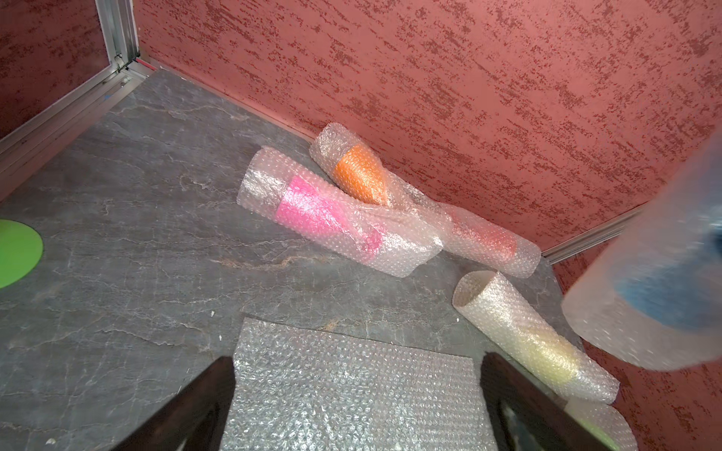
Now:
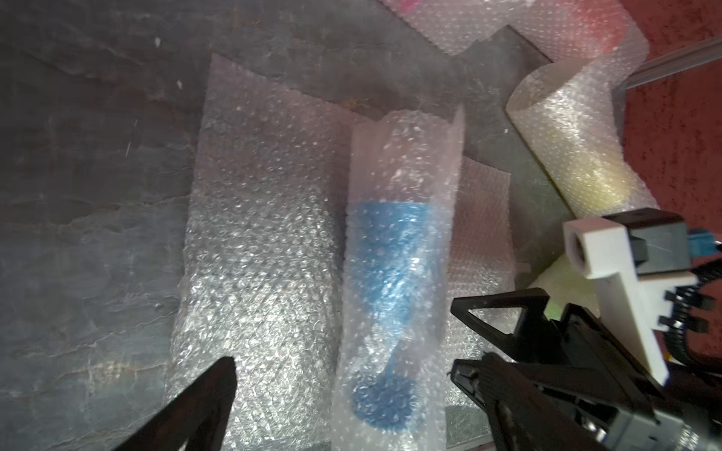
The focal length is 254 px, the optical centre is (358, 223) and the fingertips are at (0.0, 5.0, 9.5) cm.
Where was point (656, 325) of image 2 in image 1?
out of view
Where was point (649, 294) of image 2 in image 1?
out of view
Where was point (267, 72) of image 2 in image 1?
[276, 316]
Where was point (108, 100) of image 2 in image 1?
[175, 358]
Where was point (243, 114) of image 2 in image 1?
[258, 353]
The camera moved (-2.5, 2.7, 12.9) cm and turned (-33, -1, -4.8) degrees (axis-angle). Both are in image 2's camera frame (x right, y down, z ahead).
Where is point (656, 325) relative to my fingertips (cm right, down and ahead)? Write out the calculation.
Match in image 1: out of view, so can't triangulate
Depth by eye ~ 14.4 cm
Right of the camera ~ 17.0 cm
Down from the camera ~ 5.4 cm
Offset = (right, down, depth) - fingertips = (17.0, 5.4, 14.4) - (0.0, 5.0, 9.5) = (17.0, 0.4, 4.9) cm
Between the fingers? no
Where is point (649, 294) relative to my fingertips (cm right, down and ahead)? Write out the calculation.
Match in image 1: out of view, so can't triangulate
Depth by eye ~ 14.3 cm
Right of the camera ~ 16.5 cm
Down from the camera ~ 3.8 cm
Offset = (right, down, depth) - fingertips = (16.5, 3.8, 14.3) - (0.0, 5.0, 9.5) = (16.5, -1.2, 4.8) cm
Between the fingers? no
